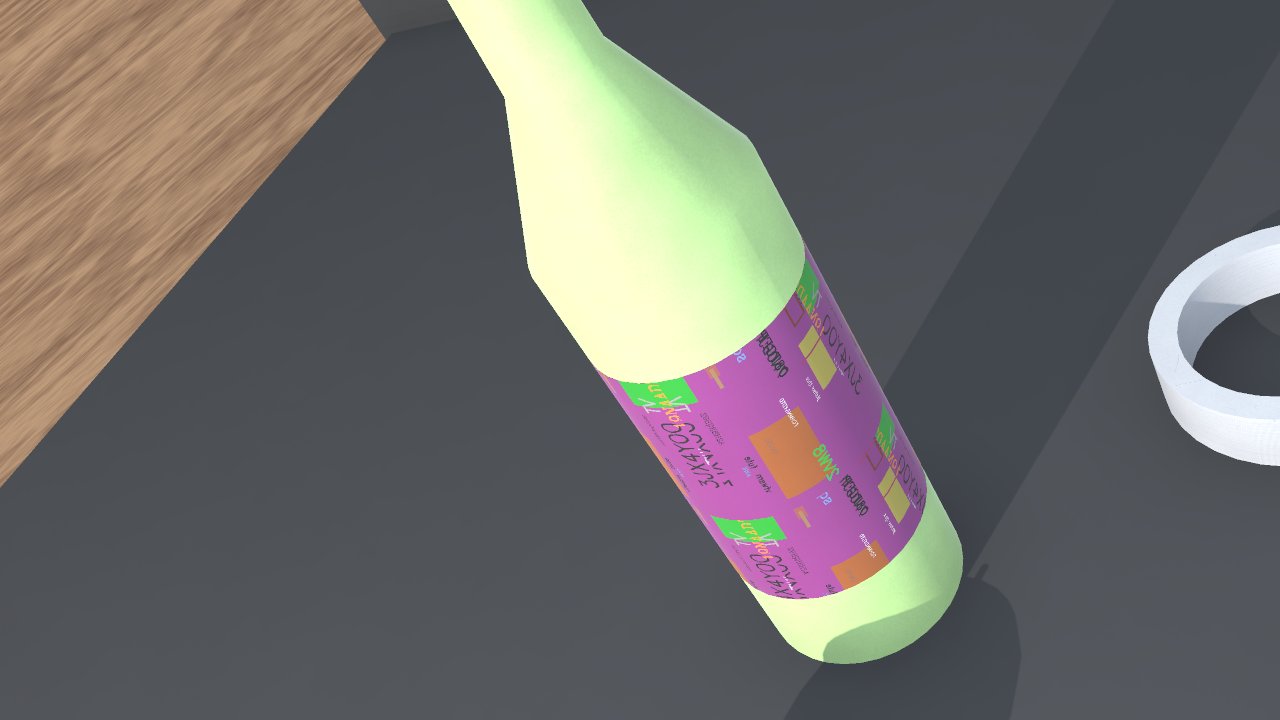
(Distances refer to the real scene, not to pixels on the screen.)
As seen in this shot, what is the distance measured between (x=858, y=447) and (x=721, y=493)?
0.046 m

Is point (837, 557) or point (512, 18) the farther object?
point (837, 557)

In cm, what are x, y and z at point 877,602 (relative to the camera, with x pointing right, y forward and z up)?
(8.1, 45.9, -8.3)

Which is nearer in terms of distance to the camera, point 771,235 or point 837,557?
point 771,235

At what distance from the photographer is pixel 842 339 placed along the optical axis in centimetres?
42.0

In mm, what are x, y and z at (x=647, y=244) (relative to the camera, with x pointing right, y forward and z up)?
(2, 367, 31)

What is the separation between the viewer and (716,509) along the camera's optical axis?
437 mm

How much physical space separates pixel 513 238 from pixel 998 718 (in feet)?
1.527

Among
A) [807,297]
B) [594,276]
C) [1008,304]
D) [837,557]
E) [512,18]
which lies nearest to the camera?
[512,18]

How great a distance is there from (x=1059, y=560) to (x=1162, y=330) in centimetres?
9.4

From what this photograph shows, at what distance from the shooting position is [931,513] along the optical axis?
0.467m

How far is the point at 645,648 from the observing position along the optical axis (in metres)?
0.532

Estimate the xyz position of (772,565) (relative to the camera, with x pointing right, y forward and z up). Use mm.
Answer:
(44, 449, -68)

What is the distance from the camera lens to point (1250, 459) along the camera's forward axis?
46.1cm

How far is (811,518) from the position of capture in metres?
0.431

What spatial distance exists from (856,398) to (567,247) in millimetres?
110

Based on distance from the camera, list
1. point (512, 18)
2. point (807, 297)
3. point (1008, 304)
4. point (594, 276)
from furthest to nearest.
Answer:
1. point (1008, 304)
2. point (807, 297)
3. point (594, 276)
4. point (512, 18)

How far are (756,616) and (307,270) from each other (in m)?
0.512

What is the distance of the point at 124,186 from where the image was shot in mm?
2389

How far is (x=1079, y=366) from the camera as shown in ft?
1.737

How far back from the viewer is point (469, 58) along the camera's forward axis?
105.3 cm

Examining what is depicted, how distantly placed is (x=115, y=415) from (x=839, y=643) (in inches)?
23.78

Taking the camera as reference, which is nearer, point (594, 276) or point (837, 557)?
point (594, 276)
